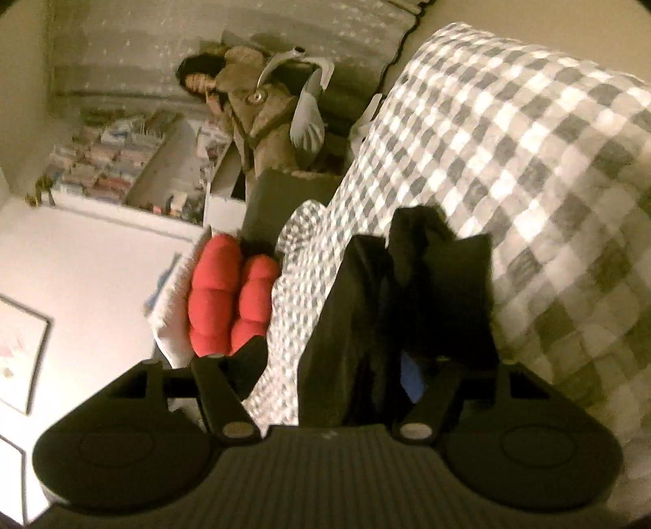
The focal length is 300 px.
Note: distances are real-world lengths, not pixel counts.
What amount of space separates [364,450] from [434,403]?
0.081ft

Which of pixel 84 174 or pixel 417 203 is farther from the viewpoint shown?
pixel 84 174

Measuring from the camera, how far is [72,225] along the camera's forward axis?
3.921ft

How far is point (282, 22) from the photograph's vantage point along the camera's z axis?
120.3 cm

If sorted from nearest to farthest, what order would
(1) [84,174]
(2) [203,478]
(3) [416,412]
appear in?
(2) [203,478] → (3) [416,412] → (1) [84,174]

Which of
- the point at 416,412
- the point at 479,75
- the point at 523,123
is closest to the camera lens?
the point at 416,412

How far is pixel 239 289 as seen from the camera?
29.61 inches

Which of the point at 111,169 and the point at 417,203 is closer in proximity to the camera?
the point at 417,203

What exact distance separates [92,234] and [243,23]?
4.578 feet

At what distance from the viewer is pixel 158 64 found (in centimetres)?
133.8

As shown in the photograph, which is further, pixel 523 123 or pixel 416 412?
pixel 523 123

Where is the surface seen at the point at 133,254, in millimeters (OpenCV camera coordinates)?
(-985, -81, 1307)

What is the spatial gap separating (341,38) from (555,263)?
1.721 metres

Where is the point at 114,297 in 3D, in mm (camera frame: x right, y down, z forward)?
(-1012, 129, 1178)

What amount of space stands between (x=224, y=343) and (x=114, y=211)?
3.723 ft

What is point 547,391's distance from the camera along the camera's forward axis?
63 mm

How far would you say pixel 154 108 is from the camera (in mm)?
1602

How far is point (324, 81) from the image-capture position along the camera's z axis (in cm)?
111.2

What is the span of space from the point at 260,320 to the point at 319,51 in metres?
1.487

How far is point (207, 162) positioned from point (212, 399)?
2010 millimetres

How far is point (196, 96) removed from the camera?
47.20 inches

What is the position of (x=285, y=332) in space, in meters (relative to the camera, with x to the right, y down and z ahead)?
(-0.072, 0.105, 0.505)

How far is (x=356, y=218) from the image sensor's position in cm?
32.9
